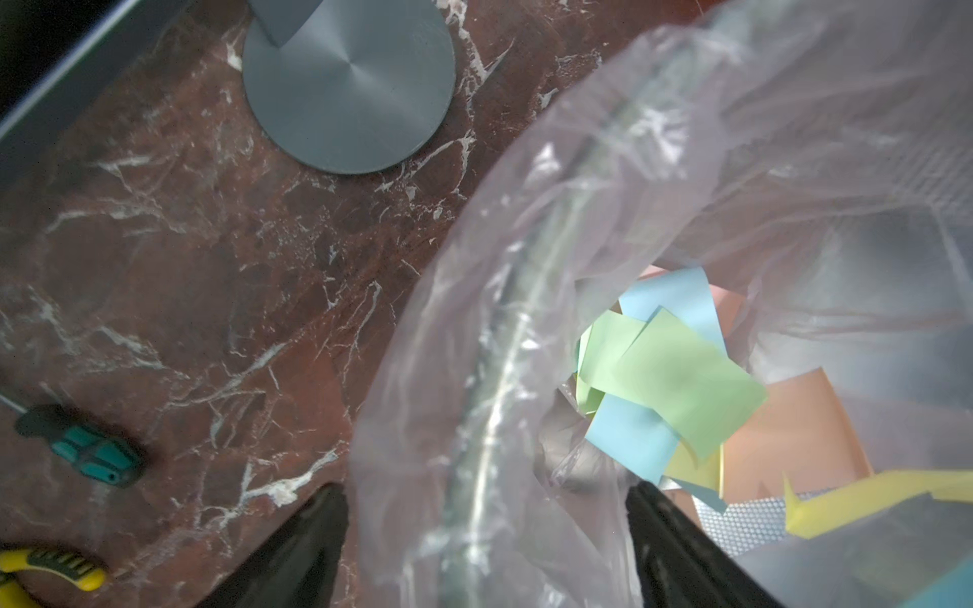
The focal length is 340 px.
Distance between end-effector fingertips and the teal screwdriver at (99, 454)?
roughly 366mm

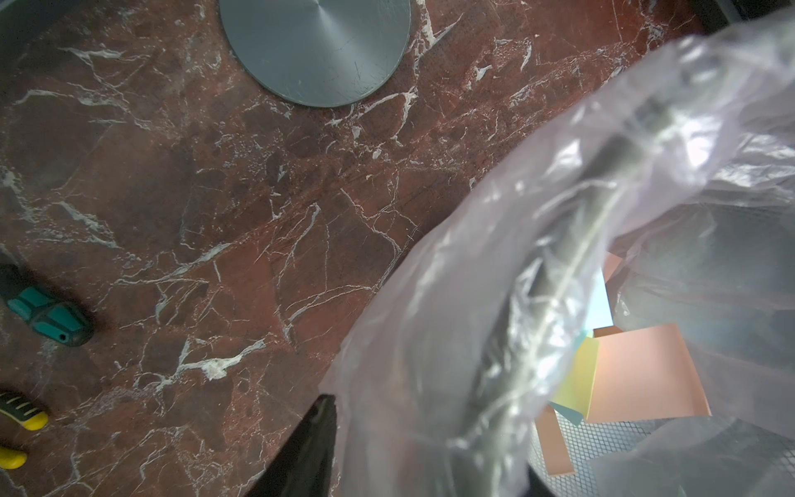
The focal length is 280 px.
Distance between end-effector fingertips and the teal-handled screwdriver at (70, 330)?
roughly 341mm

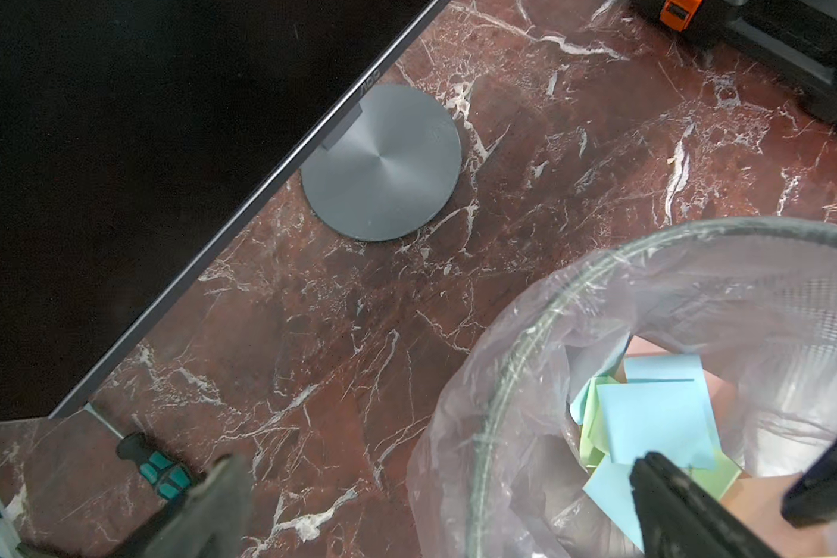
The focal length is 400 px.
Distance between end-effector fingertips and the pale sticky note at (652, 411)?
roughly 258mm

